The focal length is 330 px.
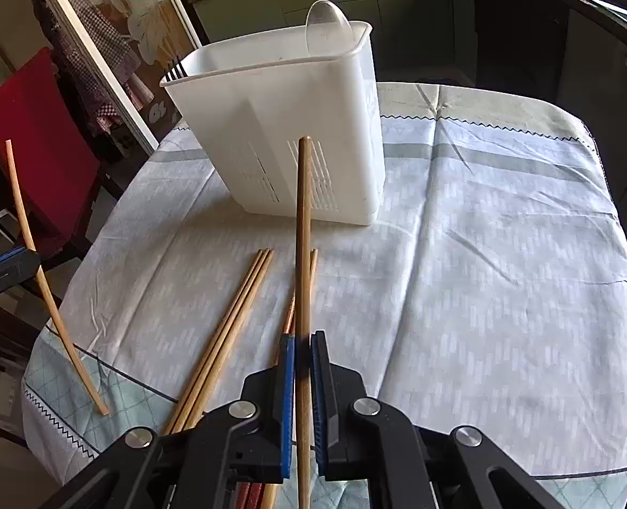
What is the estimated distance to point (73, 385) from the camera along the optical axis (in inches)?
9.91

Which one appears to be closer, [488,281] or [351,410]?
[351,410]

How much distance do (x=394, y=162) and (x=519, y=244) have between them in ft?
0.470

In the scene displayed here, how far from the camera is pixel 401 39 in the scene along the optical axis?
141.2 centimetres

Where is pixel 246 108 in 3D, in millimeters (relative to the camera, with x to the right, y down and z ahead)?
(-42, -94, 195)

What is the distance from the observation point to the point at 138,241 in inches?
13.34

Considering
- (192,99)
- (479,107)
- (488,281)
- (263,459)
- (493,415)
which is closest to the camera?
(263,459)

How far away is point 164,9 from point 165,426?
1.482 meters

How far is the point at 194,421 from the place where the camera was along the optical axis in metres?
0.213

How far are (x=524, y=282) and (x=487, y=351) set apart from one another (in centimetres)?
6.6

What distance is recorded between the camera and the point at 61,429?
0.743ft

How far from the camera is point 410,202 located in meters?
0.281

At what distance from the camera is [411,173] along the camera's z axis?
0.298 meters

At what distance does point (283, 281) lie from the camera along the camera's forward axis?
26.7 centimetres

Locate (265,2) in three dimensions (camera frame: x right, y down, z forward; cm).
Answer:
(-20.9, -120.3, 121.6)

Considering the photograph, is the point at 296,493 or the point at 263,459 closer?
the point at 263,459

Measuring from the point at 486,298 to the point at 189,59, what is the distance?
11.46 inches

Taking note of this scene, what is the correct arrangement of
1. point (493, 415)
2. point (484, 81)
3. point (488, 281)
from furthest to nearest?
point (484, 81)
point (488, 281)
point (493, 415)

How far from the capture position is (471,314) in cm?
21.6

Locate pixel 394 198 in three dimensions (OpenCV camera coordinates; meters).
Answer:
(0.073, -0.050, 0.286)

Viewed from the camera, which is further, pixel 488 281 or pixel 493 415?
pixel 488 281

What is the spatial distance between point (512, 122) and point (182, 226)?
39.4 cm

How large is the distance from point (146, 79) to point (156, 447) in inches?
48.38
